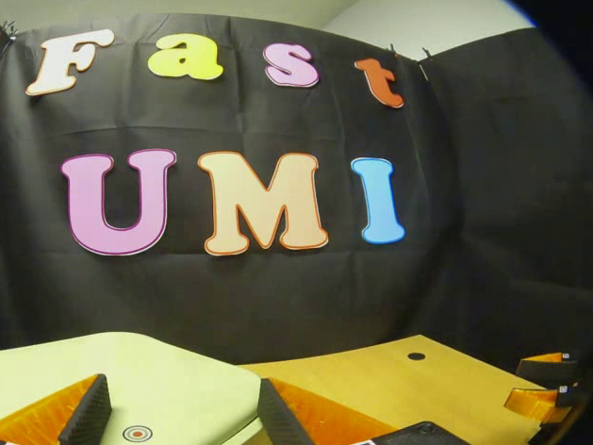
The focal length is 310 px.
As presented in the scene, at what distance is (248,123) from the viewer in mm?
805

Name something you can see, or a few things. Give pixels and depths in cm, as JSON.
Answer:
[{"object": "closed bin", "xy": [137, 417], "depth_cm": 10.2}]

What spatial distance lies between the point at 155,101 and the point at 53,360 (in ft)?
2.584

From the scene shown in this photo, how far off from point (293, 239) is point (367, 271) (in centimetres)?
26.3

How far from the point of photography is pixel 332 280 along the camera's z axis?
32.89 inches

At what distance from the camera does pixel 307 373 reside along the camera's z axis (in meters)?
0.670

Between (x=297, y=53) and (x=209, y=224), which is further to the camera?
(x=297, y=53)

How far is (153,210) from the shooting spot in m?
0.662

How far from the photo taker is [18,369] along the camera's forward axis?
11.1cm

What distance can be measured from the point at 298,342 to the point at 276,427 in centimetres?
73.5

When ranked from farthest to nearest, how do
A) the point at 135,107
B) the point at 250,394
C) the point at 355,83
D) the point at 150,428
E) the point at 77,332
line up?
the point at 355,83, the point at 135,107, the point at 77,332, the point at 250,394, the point at 150,428

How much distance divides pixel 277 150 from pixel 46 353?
0.771m

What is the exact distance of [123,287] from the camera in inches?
24.18

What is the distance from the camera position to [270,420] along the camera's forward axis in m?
0.113

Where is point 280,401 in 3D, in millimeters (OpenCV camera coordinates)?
(0, 91, 116)

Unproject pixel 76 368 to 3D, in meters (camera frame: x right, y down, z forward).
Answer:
(-0.137, 0.112, 0.136)

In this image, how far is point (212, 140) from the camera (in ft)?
2.466

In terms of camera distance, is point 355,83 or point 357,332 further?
point 355,83
